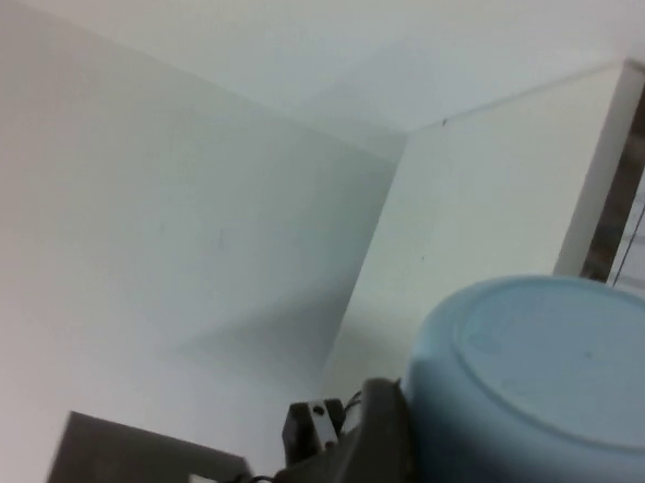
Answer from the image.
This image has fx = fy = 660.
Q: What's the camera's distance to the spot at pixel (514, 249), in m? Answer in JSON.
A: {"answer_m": 0.631}
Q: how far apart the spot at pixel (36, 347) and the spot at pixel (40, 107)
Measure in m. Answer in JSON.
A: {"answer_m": 0.303}
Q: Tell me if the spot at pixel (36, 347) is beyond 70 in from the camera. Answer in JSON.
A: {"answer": false}
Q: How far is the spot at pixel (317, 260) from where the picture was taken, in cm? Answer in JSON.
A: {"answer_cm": 97.7}
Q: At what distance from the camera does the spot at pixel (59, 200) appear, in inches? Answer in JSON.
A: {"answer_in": 32.9}
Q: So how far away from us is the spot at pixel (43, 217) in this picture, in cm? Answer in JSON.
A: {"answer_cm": 83.0}
